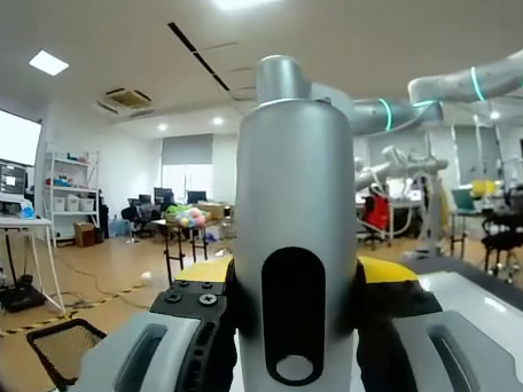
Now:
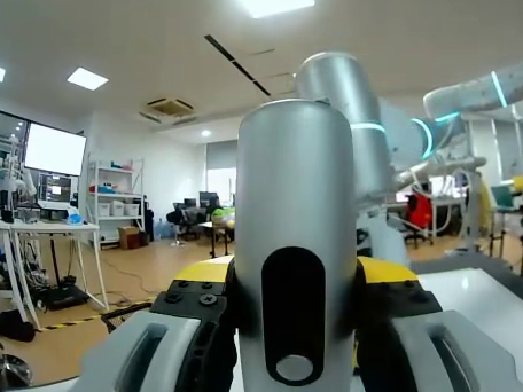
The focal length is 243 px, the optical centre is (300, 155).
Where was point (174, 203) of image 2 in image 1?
[129, 199]
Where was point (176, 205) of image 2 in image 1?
[130, 201]
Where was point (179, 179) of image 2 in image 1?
[133, 174]
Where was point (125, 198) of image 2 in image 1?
[80, 193]
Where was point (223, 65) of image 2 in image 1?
[184, 56]
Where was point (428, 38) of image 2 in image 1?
[395, 41]
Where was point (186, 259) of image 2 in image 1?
[142, 258]
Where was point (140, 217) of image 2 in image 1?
[95, 212]
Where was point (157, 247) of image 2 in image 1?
[112, 244]
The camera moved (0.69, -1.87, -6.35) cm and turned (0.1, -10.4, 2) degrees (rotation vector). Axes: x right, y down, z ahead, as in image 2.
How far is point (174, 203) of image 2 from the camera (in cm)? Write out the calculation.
Same point in image 1: (129, 199)
Lens distortion: too large to triangulate
Depth ≈ 489.3 cm
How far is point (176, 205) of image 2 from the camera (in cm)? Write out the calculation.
Same point in image 1: (130, 201)
Lens distortion: too large to triangulate
Depth ≈ 476.1 cm
